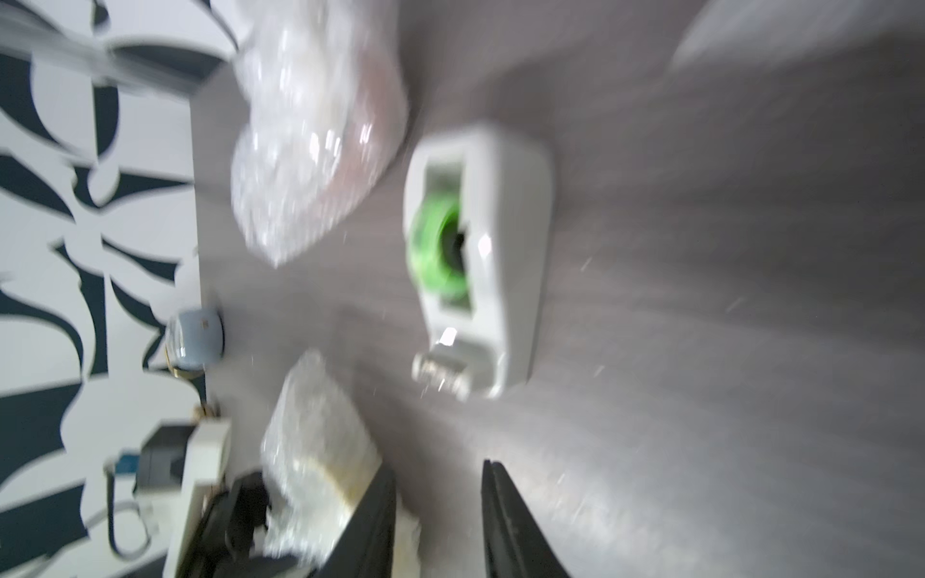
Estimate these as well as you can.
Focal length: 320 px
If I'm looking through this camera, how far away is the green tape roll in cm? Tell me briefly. 14.1 centimetres, roughly.
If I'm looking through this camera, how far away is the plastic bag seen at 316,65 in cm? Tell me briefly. 16.5 centimetres, roughly.
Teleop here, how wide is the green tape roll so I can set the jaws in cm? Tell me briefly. Somewhere near 2.3 centimetres.
